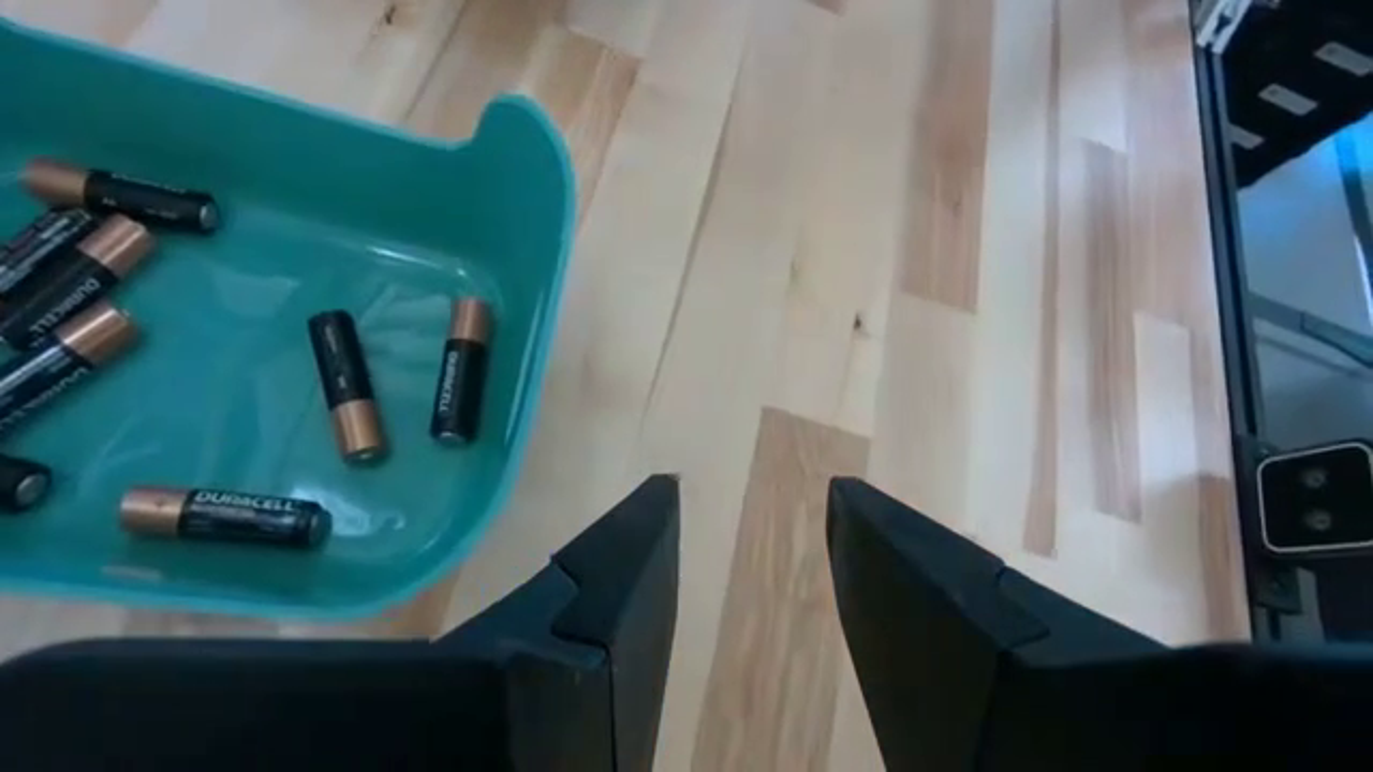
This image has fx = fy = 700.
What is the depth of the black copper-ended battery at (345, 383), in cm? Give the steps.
Real span ≈ 5.0 cm
Opposite edges: (327, 311), (366, 461)
Apparent span = √((366 - 327)² + (461 - 311)²) = 155 px
Depth = focal length · real span / apparent span = 700 · 5.0 / 155 = 22.6 cm
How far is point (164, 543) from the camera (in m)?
0.197
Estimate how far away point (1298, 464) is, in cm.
29.7
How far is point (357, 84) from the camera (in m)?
0.269
